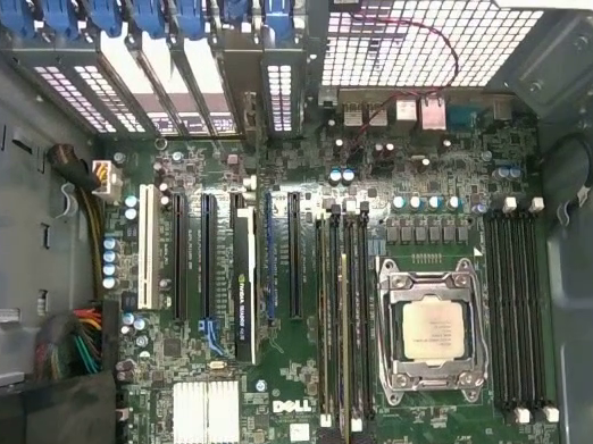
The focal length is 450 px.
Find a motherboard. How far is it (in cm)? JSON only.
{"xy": [391, 326], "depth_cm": 31.6}
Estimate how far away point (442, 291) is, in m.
0.319
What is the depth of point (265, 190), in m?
0.322
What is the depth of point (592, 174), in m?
0.281
